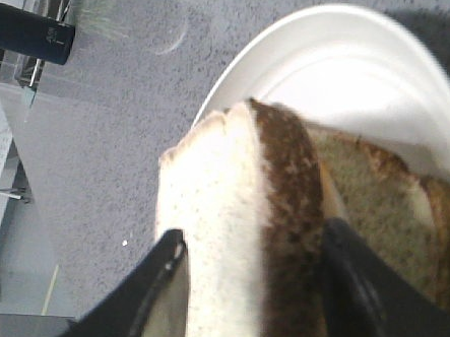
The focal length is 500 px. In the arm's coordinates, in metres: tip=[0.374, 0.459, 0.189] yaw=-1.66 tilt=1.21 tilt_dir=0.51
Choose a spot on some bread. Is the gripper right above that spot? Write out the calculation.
Bread: pixel (410, 217)
Spot straight below the gripper: (292, 267)
Offset right in the image: about 0.004 m
Offset up in the image: about 0.018 m
Image right, in the arm's axes = (cos(yaw), sin(yaw)) = (cos(-1.66), sin(-1.66)) = (-0.089, -0.996)
Image up, in the arm's axes = (-sin(yaw), cos(yaw)) = (0.996, -0.089)
Move = offset right * image right + offset up * image up = 0.004 * (-0.089, -0.996) + 0.018 * (0.996, -0.089) = (0.018, -0.006) m
New position = tip + move = (0.374, 0.459) + (0.018, -0.006) = (0.392, 0.453) m
Length of the move = sqrt(0.018^2 + (-0.006)^2) = 0.019 m
Lined up (within 0.02 m)? 0.019 < 0.02, so yes
